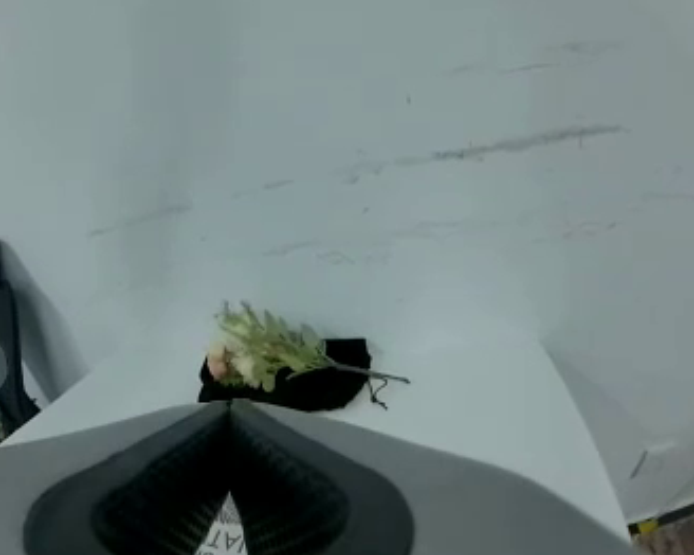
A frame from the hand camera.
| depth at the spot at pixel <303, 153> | 19 in. |
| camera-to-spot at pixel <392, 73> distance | 17 in. |
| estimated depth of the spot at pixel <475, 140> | 18 in. |
